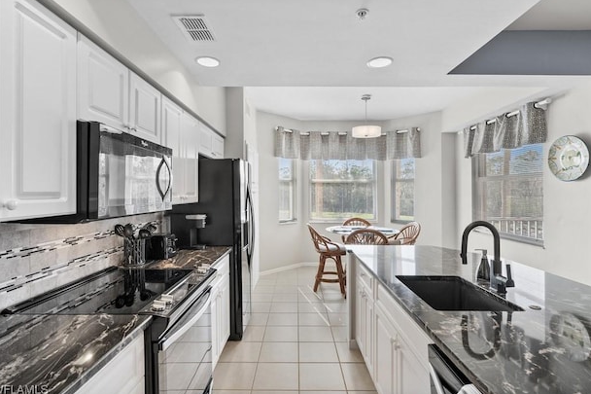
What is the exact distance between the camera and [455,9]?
1.72 meters

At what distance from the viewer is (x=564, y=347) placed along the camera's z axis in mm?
1057

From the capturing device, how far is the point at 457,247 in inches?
205

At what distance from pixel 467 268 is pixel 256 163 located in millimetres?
3214

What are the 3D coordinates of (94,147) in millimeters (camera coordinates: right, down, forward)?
(-836, -207, 1329)

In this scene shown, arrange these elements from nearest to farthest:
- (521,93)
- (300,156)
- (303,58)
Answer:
(303,58)
(521,93)
(300,156)

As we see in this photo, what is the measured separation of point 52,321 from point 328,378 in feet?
6.27

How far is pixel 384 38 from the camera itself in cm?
204

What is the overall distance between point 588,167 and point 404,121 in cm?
328

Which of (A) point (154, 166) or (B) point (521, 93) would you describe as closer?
(A) point (154, 166)

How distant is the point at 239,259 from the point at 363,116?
3860 millimetres

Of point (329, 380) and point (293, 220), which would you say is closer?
point (329, 380)

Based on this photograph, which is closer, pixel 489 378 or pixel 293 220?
pixel 489 378

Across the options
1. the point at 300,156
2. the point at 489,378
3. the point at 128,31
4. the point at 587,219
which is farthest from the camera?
the point at 300,156

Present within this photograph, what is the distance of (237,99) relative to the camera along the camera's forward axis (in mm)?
3969

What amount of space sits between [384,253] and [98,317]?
2.03 meters

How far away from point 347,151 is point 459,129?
1.90 metres

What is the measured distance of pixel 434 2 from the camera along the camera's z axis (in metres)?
1.66

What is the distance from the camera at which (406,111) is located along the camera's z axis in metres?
5.42

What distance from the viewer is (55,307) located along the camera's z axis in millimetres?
1413

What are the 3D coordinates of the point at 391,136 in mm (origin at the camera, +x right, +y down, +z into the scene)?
(1748, -1102, 5871)

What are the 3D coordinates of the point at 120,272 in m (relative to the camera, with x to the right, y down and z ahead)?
(-1.11, 0.48, 2.02)

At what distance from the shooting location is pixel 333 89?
4291 millimetres
